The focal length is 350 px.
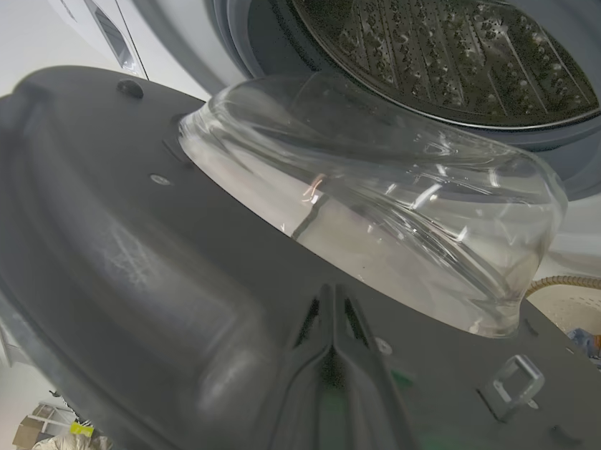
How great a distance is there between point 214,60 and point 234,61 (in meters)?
0.03

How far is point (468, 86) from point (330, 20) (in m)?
0.17

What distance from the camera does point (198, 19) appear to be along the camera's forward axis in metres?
0.29

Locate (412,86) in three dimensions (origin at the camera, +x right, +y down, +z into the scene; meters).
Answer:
(0.130, -0.159, 0.406)

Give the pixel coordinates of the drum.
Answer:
(435,43)

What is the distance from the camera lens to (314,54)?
0.37 meters

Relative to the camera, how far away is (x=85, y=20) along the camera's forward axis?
1.291ft

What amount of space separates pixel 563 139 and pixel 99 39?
1.614 feet

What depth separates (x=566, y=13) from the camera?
5.28 inches

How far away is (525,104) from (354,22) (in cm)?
20.3

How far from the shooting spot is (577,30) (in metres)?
0.14

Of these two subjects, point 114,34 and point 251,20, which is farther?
point 114,34

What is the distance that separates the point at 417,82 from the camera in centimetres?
40.4

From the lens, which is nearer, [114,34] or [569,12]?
[569,12]

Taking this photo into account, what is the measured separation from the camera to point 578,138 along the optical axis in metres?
0.27

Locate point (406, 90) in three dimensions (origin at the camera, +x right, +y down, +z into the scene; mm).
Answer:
(123, -155, 408)

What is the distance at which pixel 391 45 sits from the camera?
1.336 ft

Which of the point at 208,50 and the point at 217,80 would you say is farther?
the point at 217,80
